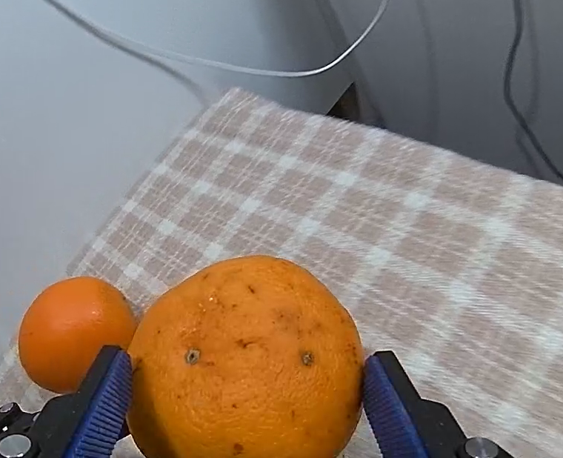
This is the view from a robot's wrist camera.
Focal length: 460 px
### Tell me the distance from the viewpoint to the point at (164, 169). Answer in m.
0.35 metres

### What distance separates the point at (369, 169) from the camera? Answer in m.
0.26 metres

### How far is the point at (176, 263) from where the picture was taken? Answer in m.
0.29 metres

### How far does the point at (78, 287) lie from the point of view of this shot? Answer in m.
0.24 metres

